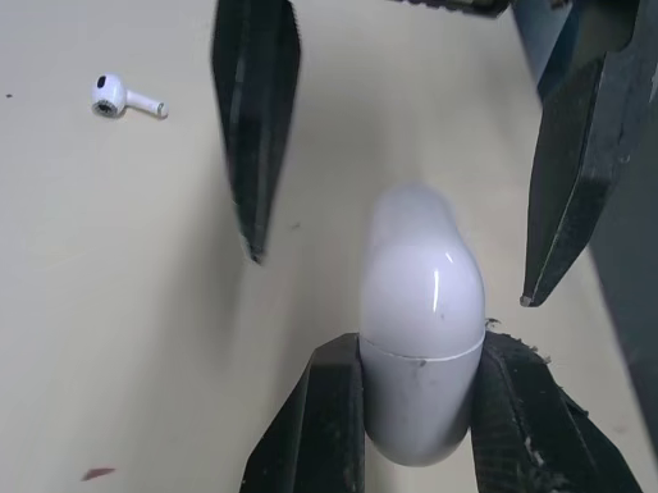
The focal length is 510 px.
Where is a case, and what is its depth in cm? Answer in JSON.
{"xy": [421, 346], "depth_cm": 7.4}
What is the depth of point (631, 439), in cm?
18.0
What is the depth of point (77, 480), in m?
0.137
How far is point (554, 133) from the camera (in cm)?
10.2
